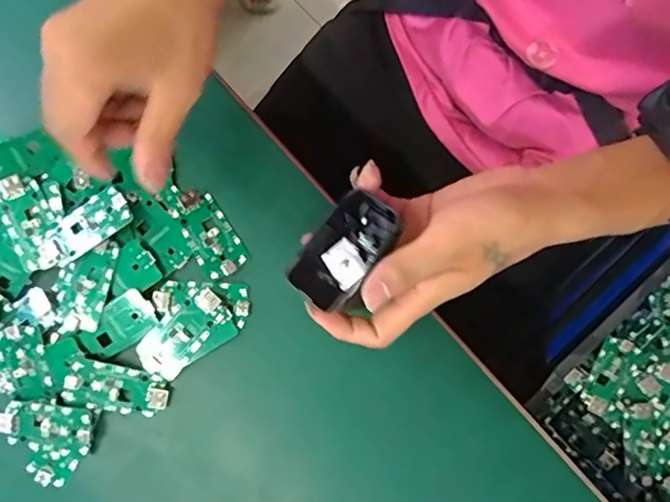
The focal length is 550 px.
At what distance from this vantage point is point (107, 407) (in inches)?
14.11

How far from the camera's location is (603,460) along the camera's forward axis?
45.5 cm

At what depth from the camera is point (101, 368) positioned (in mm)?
355

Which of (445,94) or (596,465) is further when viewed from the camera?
(445,94)

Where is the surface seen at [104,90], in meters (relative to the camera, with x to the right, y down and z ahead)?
(-0.116, -0.081, 0.270)

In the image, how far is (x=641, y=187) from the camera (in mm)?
309

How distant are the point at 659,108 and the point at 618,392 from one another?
9.80 inches

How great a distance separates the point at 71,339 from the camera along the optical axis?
35.3cm

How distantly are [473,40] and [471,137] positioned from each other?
0.090 m

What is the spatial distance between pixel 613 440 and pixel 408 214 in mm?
271

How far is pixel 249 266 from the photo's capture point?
1.222 ft

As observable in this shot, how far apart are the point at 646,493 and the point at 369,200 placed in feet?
1.126

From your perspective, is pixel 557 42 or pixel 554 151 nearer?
pixel 557 42

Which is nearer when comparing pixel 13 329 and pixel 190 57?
pixel 190 57

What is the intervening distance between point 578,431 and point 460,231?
27.0 cm

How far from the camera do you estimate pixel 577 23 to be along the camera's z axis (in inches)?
14.81

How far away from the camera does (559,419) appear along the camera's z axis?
463mm

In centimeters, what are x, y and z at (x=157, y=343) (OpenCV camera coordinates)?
(-11.6, 6.1, 36.0)

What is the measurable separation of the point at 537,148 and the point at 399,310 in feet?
0.884

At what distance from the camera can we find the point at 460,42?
45.8 cm

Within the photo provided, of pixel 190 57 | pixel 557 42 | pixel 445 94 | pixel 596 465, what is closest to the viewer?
pixel 190 57

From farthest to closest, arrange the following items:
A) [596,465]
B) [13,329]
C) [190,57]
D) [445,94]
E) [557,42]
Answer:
[445,94] → [596,465] → [557,42] → [13,329] → [190,57]

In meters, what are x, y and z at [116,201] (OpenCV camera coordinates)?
(-0.145, -0.033, 0.360)
